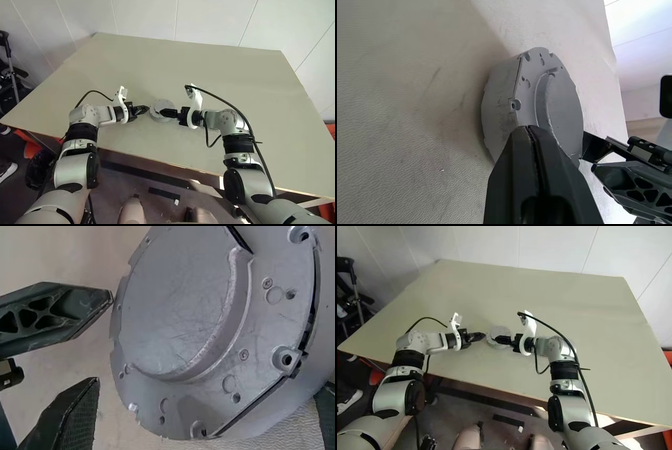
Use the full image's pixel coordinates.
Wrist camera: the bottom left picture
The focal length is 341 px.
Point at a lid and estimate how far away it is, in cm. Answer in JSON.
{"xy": [218, 298], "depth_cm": 9.5}
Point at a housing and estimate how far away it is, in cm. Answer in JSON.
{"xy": [328, 354], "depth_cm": 9.0}
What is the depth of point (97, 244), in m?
0.23
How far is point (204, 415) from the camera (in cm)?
9.5
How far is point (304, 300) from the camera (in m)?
0.08
